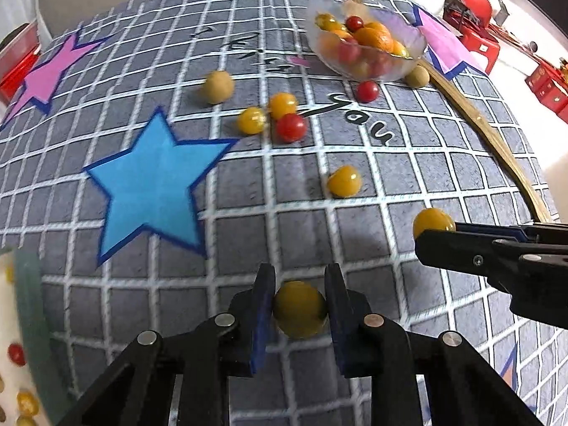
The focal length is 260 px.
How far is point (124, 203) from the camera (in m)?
0.154
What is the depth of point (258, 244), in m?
0.156
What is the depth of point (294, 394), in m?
0.121
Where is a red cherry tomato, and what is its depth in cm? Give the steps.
Pixel: (291, 127)
Edges: (276, 128), (306, 128)
Apparent size = 306 - 276 = 30 px
Physical size ≈ 2.2 cm
Distance from the camera = focal length · physical size / apparent size = 260 · 2.2 / 30 = 19.1 cm
